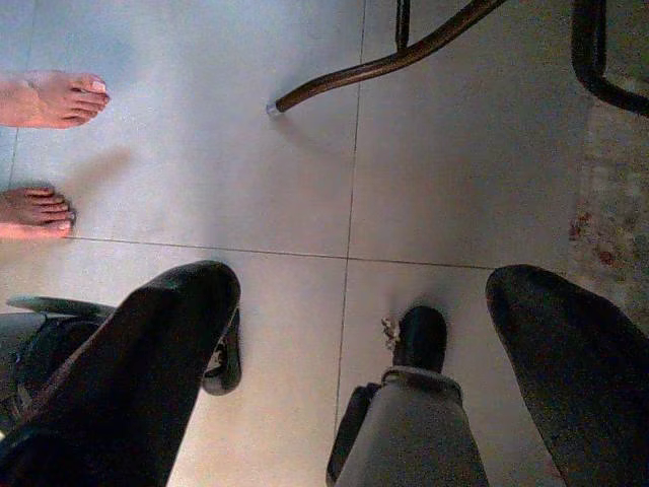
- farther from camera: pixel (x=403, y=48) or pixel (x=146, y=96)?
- Pixel (x=146, y=96) is further away.
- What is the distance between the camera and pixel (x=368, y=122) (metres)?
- It's 0.645 metres away.
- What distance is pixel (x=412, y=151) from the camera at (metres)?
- It's 0.640 metres away.
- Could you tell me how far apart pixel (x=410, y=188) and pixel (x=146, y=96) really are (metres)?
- I'd say 0.450 metres.
